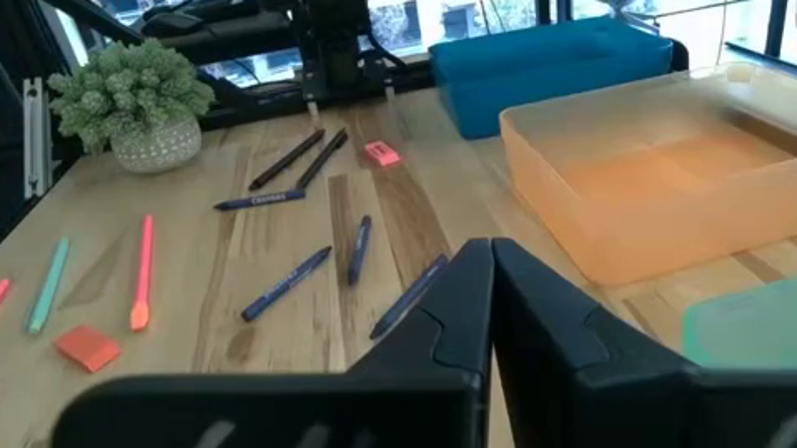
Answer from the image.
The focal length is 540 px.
Q1. From the wrist cam's point of view, where is the dark pen at pixel 303,272 relative to the gripper's aim, horizontally and vertically?
A1. 119 mm left / 162 mm down

Q2. Suppose you drive the end effector forward by 200 mm. Would you still come up short of the dark pen at pixel 303,272? Write 1 for yes and 0 for no.
A2. 1

